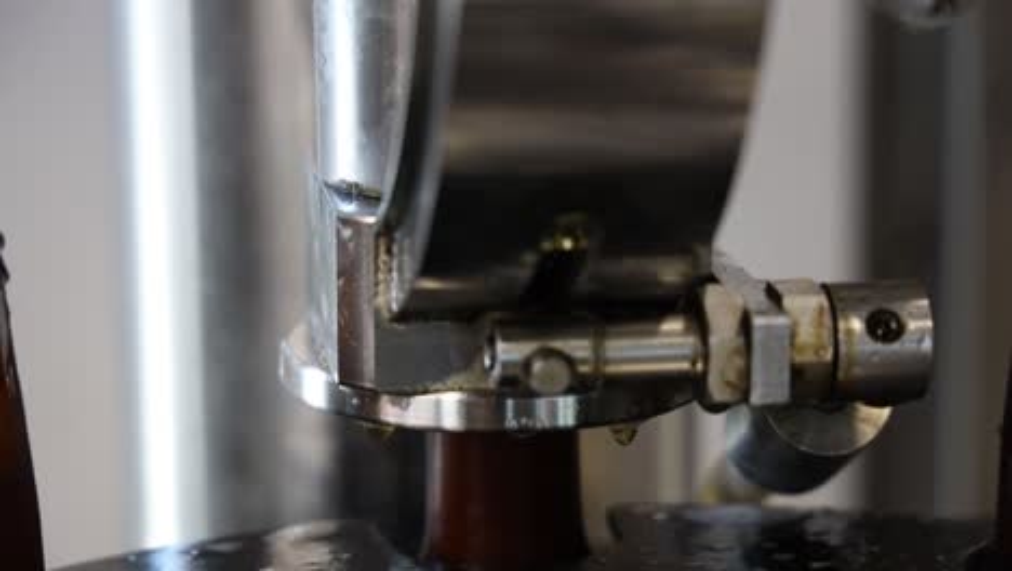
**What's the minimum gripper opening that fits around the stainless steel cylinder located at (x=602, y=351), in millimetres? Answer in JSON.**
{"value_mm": 11}

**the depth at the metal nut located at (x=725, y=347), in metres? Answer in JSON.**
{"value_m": 0.445}

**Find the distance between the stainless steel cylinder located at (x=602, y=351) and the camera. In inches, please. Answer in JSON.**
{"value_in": 17.3}

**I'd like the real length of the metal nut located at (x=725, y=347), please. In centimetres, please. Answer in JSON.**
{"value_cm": 2.2}

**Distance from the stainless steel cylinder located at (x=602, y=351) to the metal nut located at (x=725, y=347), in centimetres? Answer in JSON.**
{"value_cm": 2.3}

